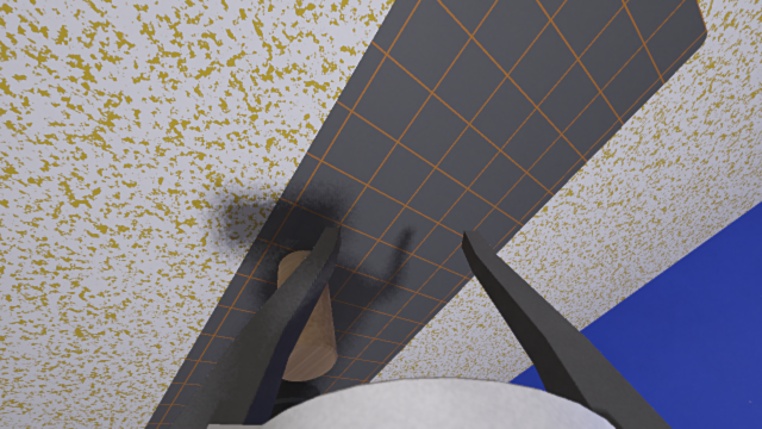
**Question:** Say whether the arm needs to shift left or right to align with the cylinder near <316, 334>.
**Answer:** Left.

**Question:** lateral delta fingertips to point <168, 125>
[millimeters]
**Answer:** 127 millimeters left.

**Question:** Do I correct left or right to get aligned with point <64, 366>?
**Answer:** Left.

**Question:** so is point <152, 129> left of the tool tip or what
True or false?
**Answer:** True.

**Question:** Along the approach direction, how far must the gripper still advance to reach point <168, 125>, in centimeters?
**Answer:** 3.7 centimeters.

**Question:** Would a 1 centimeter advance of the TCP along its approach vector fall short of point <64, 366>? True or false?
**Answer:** True.

